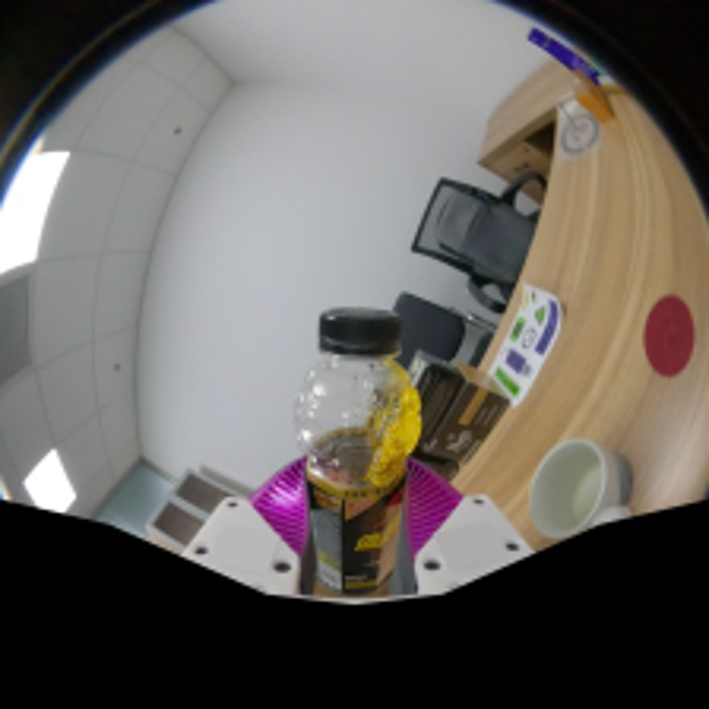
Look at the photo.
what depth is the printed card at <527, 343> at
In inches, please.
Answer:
16.3in.
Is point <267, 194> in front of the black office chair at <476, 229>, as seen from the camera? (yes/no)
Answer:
No.
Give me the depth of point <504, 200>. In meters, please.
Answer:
0.972m.
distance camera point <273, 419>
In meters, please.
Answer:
1.860m.
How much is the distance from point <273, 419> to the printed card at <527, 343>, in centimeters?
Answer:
176.0cm.
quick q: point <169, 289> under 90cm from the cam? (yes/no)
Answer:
No.
